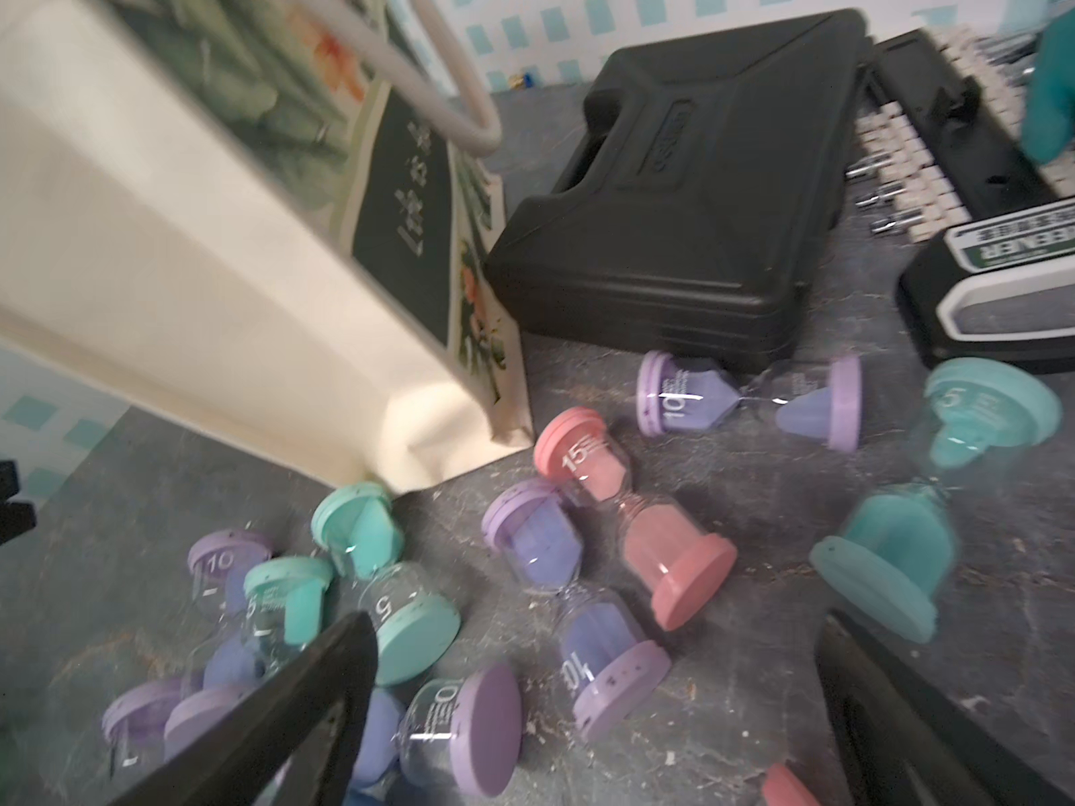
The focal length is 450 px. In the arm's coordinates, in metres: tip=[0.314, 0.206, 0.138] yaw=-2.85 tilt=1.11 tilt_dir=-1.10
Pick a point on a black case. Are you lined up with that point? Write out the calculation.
Black case: at (664, 253)
Going straight down, the gripper lands at: (699, 693)
Gap right in the image ≈ 0.014 m (measured in the arm's xy plane; from this camera angle, the point appears left of the landing spot)
Gap up in the image ≈ 0.179 m
Image right, in the arm's axes = (cos(yaw), sin(yaw)) = (cos(-2.85), sin(-2.85)) = (-0.958, -0.287)
Image up, in the arm's axes = (-sin(yaw), cos(yaw)) = (0.287, -0.958)
Move = gap right × image right + gap up × image up = 0.014 × (-0.958, -0.287) + 0.179 × (0.287, -0.958) = (0.038, -0.175) m
New position = tip + move = (0.314, 0.206) + (0.038, -0.175) = (0.352, 0.031) m
Length of the move = √(0.038² + (-0.175)²) = 0.179 m
Lined up (within 0.02 m)? 0.179 ≥ 0.02, so no
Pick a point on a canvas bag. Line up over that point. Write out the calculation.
Canvas bag: at (230, 230)
Going straight down, the gripper lands at: (699, 693)
Gap right in the image ≈ -0.136 m
Gap up in the image ≈ 0.132 m
Image right, in the arm's axes = (cos(yaw), sin(yaw)) = (cos(-2.85), sin(-2.85)) = (-0.958, -0.287)
Image up, in the arm's axes = (-sin(yaw), cos(yaw)) = (0.287, -0.958)
Move = gap right × image right + gap up × image up = -0.136 × (-0.958, -0.287) + 0.132 × (0.287, -0.958) = (0.168, -0.087) m
New position = tip + move = (0.314, 0.206) + (0.168, -0.087) = (0.482, 0.119) m
Length of the move = √(0.168² + (-0.087)²) = 0.189 m
Lined up to begin with (within 0.02 m)? 0.189 ≥ 0.02, so no
